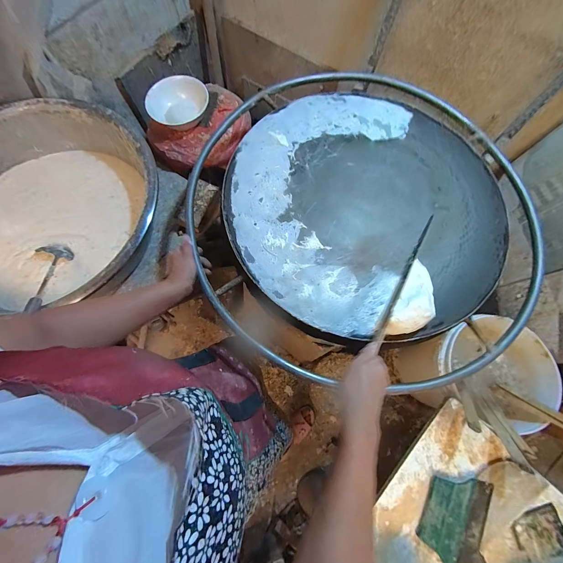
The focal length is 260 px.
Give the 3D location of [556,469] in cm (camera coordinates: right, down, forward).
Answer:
(126.1, 86.3, 119.5)

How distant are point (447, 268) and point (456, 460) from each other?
0.440m

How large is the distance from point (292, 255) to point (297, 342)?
0.673 meters

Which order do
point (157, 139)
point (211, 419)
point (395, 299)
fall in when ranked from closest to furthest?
point (211, 419)
point (395, 299)
point (157, 139)

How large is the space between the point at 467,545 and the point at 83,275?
105.8cm

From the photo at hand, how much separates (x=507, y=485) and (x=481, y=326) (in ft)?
1.179

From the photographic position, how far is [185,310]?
1.340 m

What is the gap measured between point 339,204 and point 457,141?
0.389m

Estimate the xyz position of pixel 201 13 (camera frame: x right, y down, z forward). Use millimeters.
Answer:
(-290, -973, 944)

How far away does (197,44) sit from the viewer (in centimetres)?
101.3

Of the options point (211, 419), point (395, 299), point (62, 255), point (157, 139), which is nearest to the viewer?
point (211, 419)

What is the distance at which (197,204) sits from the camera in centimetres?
76.4

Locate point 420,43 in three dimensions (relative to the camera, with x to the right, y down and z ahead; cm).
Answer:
(38.7, -66.5, 72.6)

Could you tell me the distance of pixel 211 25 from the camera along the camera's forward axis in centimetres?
97.0

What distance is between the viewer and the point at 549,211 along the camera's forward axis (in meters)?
0.725

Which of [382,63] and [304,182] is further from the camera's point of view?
[382,63]

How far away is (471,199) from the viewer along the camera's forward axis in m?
0.602

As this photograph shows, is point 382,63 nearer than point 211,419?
No

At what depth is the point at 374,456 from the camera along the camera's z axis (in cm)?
32.3

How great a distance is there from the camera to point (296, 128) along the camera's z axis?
64.7cm

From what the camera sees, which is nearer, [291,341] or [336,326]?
[336,326]

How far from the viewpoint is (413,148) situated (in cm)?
64.4

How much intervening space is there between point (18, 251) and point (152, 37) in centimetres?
82.7
